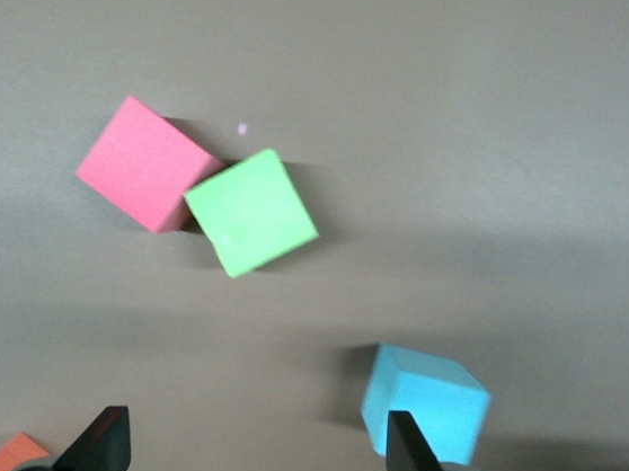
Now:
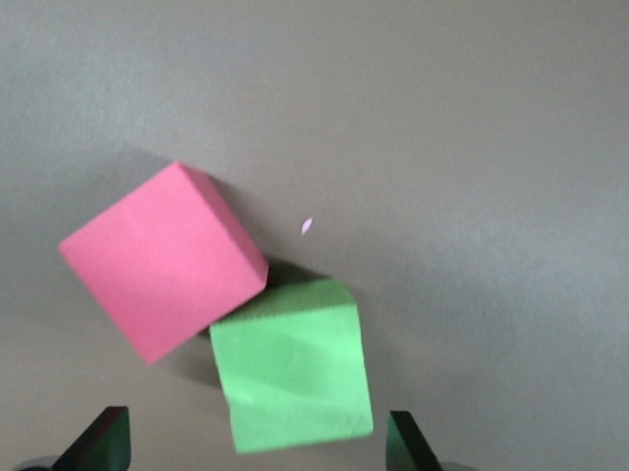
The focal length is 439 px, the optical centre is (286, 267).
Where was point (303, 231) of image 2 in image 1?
[240, 132]
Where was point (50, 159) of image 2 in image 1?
[59, 143]
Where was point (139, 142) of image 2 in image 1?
[112, 111]
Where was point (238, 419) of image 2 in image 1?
[223, 251]
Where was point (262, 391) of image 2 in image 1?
[231, 226]
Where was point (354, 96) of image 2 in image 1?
[244, 29]
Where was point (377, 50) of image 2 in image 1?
out of view
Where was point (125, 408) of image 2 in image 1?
on the gripper
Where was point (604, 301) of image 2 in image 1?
[480, 111]
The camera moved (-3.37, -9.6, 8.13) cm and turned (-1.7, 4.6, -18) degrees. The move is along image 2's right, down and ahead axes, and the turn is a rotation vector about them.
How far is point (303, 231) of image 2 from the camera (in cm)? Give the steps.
Same point in image 1: (240, 132)
Lens distortion: small
Without the rotation = (240, 132) rotated by (1.7, -4.6, 18) degrees = (251, 103)
Shift in y = 103 − 231 = -128 px
Pixels from centre = 103 − 267 = -164 px
Depth = (focal length × move down − pixels from centre × move ahead) / shift = (439 × (-9.6) − (-164) × 8.13) / (-128) = (-4214.4 − (-1333.32)) / (-128) = -2881.08 / (-128) = 22.5 cm
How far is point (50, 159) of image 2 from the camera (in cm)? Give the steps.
Same point in image 1: (59, 143)
Lens distortion: small
Without the rotation = (59, 143) rotated by (1.7, -4.6, 18) degrees = (65, 50)
Shift in y = 50 − 159 = -109 px
Pixels from centre = 50 − 267 = -217 px
Depth = (focal length × move down − pixels from centre × move ahead) / shift = (439 × (-9.6) − (-217) × 8.13) / (-109) = (-4214.4 − (-1764.21)) / (-109) = -2450.19 / (-109) = 22.5 cm
